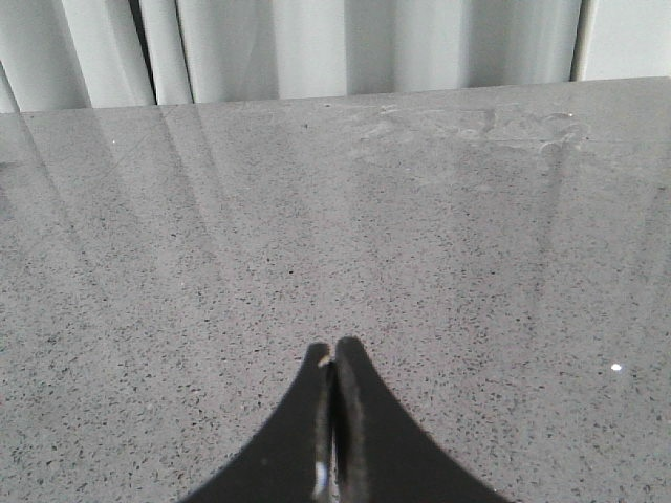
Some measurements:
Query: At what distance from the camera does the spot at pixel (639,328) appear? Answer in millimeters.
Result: 315 mm.
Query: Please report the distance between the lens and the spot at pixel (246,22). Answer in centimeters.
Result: 70.2 cm.
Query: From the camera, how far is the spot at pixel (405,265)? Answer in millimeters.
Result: 387 mm.
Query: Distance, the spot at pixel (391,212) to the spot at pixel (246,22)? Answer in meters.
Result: 0.404 m.
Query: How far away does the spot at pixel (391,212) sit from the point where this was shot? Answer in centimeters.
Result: 45.3 cm.
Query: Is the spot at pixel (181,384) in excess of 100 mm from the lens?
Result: Yes.
